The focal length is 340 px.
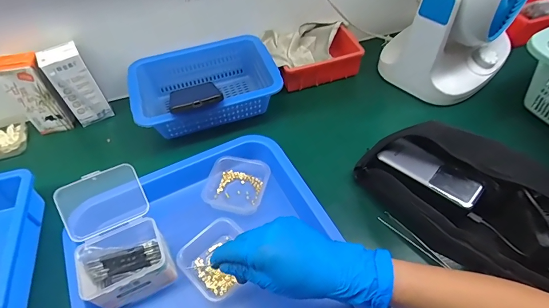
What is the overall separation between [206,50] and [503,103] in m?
0.519

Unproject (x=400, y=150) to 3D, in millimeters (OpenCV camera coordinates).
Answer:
(169, -5, 465)

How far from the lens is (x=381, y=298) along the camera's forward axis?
0.983 feet

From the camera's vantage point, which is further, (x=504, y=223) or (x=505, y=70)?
(x=505, y=70)

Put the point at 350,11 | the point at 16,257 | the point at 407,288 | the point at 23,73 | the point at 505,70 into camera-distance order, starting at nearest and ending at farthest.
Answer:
the point at 407,288 → the point at 16,257 → the point at 23,73 → the point at 505,70 → the point at 350,11

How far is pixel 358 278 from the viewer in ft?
0.987

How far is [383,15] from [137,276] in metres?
0.677

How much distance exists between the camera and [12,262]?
38.3cm

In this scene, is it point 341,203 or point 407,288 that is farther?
point 341,203

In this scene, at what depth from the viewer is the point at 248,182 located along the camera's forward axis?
496 millimetres

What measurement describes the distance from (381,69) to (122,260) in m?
0.516

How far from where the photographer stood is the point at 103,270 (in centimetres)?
39.7

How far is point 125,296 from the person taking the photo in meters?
0.385

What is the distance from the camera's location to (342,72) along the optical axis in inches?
24.14

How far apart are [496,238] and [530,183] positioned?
0.248 ft

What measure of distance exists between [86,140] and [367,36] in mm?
559

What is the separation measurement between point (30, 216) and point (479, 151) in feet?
1.865

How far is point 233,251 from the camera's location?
317mm

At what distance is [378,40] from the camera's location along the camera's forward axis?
69.2 cm

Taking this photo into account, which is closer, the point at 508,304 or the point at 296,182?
the point at 508,304

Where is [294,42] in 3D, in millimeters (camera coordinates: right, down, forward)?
(37, -204, 628)

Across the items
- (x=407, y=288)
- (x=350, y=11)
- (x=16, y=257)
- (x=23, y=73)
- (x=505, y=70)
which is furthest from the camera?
(x=350, y=11)

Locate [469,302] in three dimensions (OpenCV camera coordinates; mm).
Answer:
(178, 136, 315)
